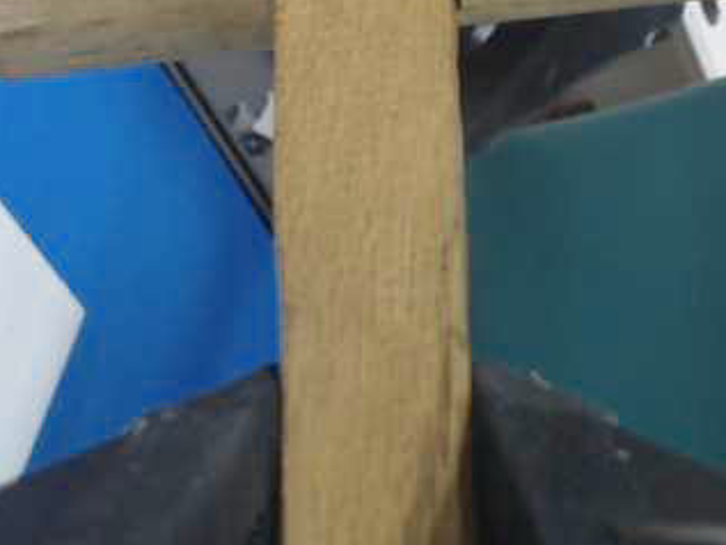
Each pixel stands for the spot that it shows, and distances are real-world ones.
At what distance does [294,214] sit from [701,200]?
456mm

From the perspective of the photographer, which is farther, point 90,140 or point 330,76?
point 90,140

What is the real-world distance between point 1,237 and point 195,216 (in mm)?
166

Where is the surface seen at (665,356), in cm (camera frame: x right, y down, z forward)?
(10.8, 3.0, 52.8)

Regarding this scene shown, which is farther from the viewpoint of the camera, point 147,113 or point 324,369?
point 147,113

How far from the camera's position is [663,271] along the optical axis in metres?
0.561

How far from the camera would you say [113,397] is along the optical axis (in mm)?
537

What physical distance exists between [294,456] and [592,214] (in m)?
0.487

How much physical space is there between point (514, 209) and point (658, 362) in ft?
0.443

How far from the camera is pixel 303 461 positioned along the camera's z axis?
5.36 inches

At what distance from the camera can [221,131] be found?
68.3 centimetres

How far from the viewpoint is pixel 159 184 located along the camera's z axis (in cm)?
62.2

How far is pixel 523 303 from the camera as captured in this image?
1.947 feet

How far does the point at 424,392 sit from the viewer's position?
0.449ft

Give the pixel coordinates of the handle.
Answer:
[369, 330]

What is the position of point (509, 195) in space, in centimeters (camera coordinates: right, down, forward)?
(6.4, -3.3, 65.1)

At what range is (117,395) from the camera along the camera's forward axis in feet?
1.773
